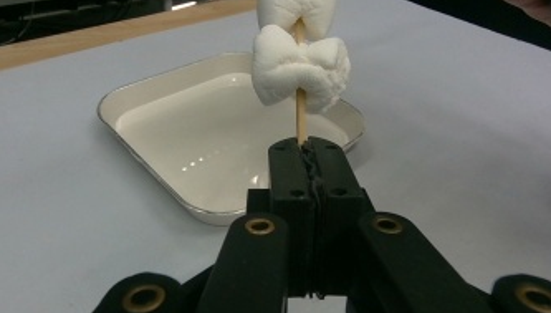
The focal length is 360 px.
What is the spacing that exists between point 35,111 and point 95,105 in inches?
1.65

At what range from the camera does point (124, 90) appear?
26.6 centimetres

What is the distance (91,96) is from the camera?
287 mm

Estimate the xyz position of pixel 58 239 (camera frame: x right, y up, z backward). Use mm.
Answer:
(-116, -44, -188)

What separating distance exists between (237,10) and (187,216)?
0.371 m

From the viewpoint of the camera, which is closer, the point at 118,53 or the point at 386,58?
the point at 118,53

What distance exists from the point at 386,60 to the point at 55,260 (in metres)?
0.340

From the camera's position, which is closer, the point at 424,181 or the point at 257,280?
the point at 257,280

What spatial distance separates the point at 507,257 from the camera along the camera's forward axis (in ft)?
0.675

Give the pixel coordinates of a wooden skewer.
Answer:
(298, 121)

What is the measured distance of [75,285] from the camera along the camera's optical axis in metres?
0.170

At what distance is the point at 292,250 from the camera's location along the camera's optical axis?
0.079 meters

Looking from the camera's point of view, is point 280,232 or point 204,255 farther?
point 204,255

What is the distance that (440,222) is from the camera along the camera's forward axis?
0.221 metres

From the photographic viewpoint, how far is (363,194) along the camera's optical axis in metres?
0.079

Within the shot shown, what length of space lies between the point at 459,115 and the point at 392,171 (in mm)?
109

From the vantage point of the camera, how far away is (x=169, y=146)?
24.7cm

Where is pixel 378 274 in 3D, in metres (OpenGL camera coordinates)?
(0.018, -0.021, -0.063)
